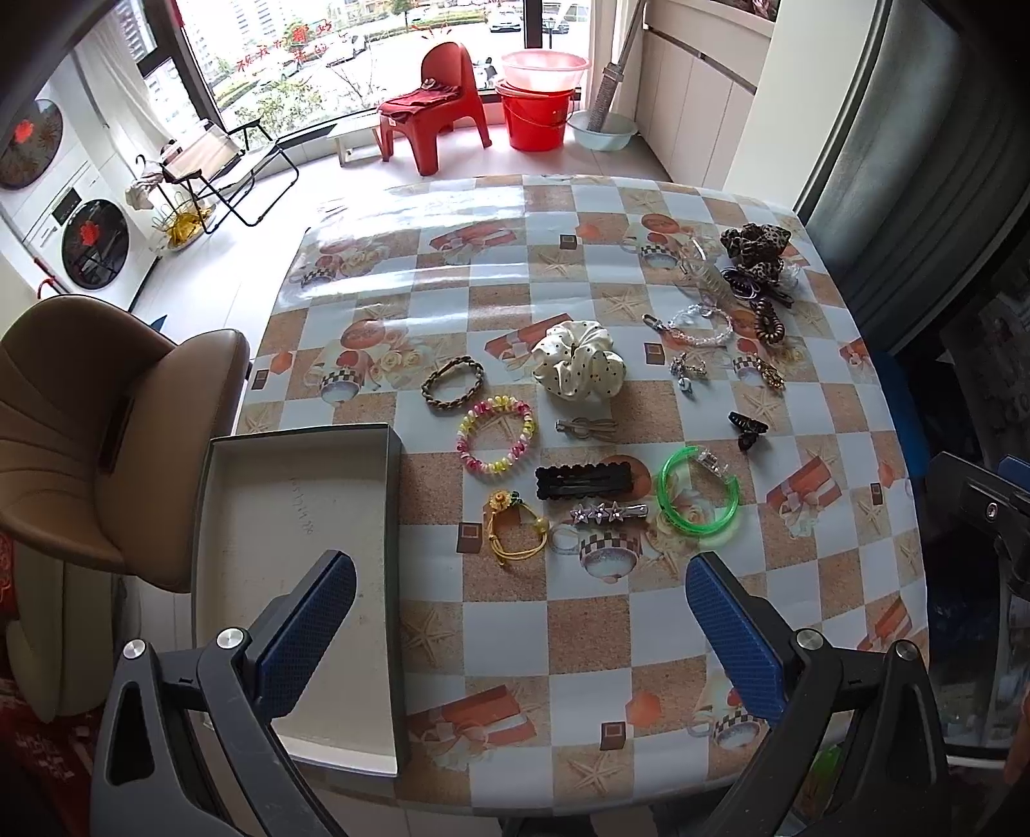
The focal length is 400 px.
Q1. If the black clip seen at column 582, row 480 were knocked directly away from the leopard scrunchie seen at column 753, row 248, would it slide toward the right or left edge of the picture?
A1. Left

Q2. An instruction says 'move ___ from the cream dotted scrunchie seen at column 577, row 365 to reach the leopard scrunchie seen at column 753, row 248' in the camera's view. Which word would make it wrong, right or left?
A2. Left

